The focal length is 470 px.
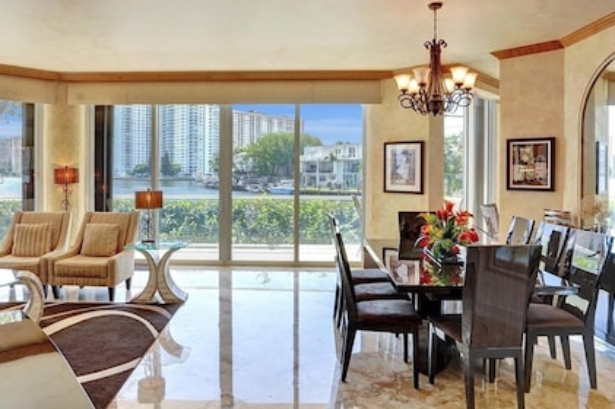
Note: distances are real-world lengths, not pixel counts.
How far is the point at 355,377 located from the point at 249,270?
11.1ft

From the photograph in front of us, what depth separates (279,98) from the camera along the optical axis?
6307 mm

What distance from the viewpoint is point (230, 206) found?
674cm

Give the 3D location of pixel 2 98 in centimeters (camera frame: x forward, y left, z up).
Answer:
(567, 385, 133)

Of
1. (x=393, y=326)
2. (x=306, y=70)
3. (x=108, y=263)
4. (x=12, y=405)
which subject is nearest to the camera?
(x=12, y=405)

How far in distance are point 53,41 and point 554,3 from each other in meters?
4.60

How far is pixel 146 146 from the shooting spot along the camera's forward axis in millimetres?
6702

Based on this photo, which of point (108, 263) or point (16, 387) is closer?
point (16, 387)

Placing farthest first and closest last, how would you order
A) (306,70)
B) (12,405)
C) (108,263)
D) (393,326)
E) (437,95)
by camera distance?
(306,70) > (108,263) > (437,95) > (393,326) > (12,405)

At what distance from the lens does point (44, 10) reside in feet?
12.1

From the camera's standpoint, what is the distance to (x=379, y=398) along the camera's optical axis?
9.84ft

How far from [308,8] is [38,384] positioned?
3377 mm

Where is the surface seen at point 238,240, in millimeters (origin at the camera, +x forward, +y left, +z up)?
(6779, 1000, -508)

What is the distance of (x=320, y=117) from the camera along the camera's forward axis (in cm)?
662

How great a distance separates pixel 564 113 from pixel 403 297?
97.4 inches

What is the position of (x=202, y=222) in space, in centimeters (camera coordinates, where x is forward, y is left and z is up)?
(676, 153, -26)

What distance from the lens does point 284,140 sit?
6.69 metres

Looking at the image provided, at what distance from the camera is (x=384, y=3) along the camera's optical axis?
3.61 m

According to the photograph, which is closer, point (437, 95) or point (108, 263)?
point (437, 95)

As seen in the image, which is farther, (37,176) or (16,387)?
(37,176)

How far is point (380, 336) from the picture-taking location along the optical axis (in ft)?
13.5

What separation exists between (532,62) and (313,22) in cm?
234

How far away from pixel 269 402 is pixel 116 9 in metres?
3.18
